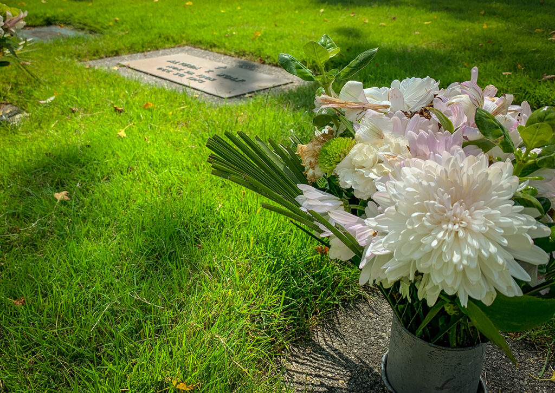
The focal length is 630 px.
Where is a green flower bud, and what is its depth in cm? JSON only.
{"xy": [334, 154], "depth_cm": 55.9}
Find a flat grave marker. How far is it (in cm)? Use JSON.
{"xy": [207, 74], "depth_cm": 194.2}
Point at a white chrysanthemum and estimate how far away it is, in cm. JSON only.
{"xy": [455, 229], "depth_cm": 46.6}
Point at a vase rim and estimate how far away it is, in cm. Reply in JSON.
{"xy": [436, 345], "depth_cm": 63.7}
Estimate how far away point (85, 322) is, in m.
0.825
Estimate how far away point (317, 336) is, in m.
0.871
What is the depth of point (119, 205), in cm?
109.2
